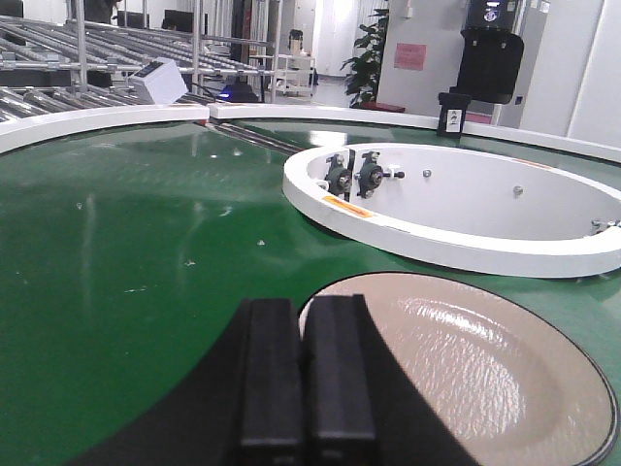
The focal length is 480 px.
Prompt: Determine whether the point at (465,189) is located at a distance greater than 1.6 meters from the camera. (yes/no)
Response: no

Prompt: What depth would a depth sensor at the camera report for the point at (356,323)?
Response: about 0.103 meters

Prompt: The point at (412,125) is how far from the point at (42,150)?
Response: about 1.125 meters

Prompt: Please report the distance between the lens and the point at (319,230).
Response: about 0.651 meters

Prompt: Give me the depth of the point at (20,261).
Response: about 0.495 meters

Prompt: What's the distance to the point at (46,332) from the camera position?
Response: about 0.392 meters

Prompt: What depth would a depth sensor at the camera report for the point at (412,125)?
Response: about 1.595 meters

